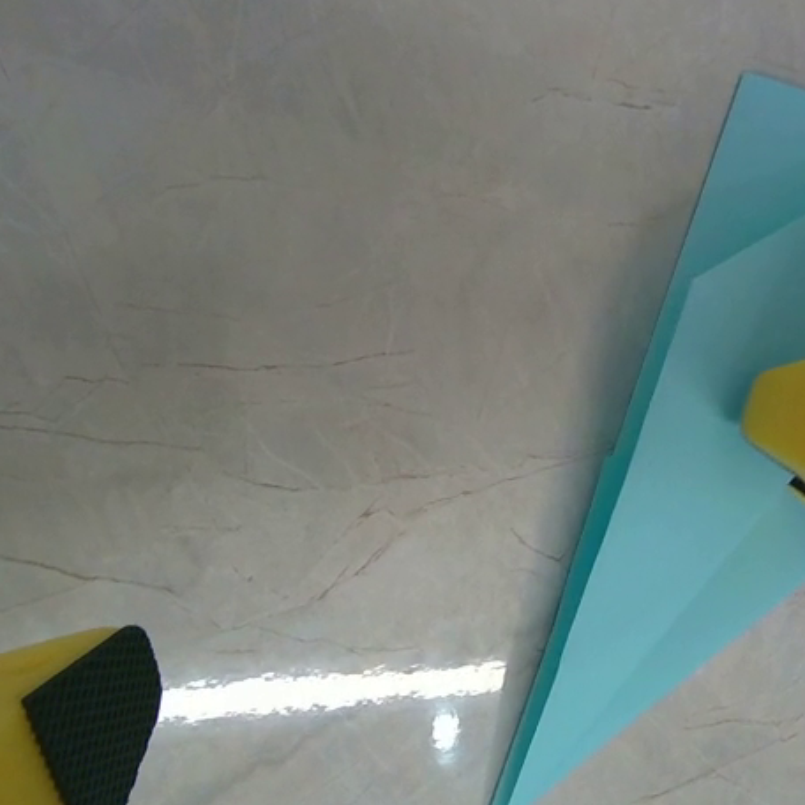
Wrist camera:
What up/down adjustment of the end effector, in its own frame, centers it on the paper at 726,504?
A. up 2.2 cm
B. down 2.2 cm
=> B
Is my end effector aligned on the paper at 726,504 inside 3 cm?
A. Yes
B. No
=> B
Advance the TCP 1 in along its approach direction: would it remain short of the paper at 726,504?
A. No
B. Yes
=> B
